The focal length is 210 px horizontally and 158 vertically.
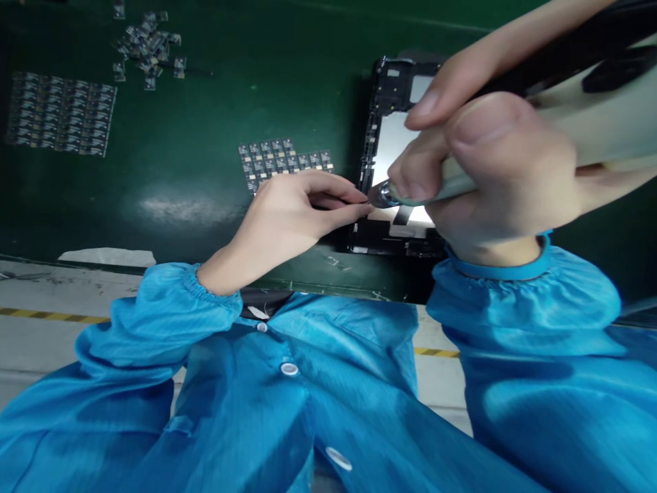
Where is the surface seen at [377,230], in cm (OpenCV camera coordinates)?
(4.5, -2.1, 23.5)

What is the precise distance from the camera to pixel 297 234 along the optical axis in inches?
6.67

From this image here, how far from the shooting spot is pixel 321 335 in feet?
1.168

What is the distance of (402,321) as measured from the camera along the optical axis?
1.415ft

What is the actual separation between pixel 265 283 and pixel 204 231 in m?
0.103

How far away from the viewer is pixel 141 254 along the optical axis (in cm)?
18.9

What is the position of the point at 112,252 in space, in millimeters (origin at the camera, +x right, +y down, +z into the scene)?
(-234, 9, 181)

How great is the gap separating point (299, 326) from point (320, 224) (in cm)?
26.8

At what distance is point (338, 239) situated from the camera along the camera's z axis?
25.3 cm

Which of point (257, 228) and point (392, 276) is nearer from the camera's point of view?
point (257, 228)

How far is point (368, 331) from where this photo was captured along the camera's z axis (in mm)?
390

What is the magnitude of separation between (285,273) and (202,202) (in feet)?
0.454

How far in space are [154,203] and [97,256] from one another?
10.1 centimetres

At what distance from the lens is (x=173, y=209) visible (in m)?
0.194

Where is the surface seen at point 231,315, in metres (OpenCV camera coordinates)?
(-0.090, 0.086, 0.185)

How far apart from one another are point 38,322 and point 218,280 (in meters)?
1.545

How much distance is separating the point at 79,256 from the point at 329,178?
0.282 meters

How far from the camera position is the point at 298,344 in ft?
1.037

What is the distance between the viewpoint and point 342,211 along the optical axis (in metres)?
0.193
